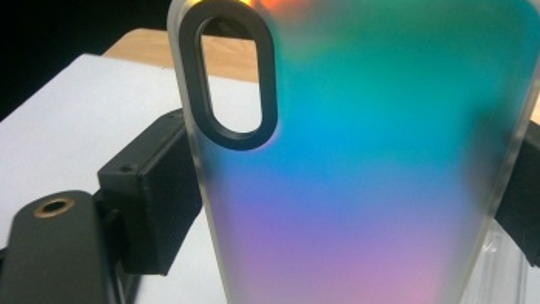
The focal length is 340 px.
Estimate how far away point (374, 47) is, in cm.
6.4
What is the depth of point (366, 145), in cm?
7.4
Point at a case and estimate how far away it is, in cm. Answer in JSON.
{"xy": [372, 155], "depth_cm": 7.6}
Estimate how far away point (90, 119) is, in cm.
45.3
